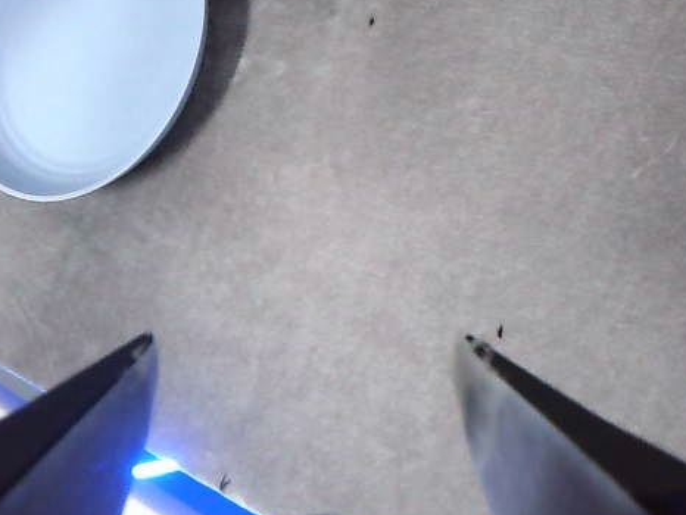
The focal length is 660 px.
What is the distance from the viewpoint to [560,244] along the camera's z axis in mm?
294

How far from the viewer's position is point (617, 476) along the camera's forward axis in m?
0.09

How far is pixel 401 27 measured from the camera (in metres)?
0.33

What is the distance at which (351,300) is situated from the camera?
0.33 metres

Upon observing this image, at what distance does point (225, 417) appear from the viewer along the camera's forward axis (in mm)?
352

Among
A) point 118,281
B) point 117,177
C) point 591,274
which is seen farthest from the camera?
point 118,281

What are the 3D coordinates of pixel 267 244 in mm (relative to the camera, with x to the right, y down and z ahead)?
(-40, -7, 348)

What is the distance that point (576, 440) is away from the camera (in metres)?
0.09

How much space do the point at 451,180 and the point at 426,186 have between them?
1.2cm

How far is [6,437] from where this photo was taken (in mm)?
86

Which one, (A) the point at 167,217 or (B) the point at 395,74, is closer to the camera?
(B) the point at 395,74

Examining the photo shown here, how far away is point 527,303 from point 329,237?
3.96 inches

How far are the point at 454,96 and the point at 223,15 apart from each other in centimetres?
14.5

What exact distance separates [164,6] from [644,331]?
0.997 feet

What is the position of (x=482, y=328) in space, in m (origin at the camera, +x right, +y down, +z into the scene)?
(0.063, 0.032, 0.305)

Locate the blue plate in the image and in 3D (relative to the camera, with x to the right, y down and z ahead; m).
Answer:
(78, 36), at (-0.164, -0.138, 0.401)

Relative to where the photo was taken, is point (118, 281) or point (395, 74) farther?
point (118, 281)

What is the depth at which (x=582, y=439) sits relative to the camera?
9.4cm
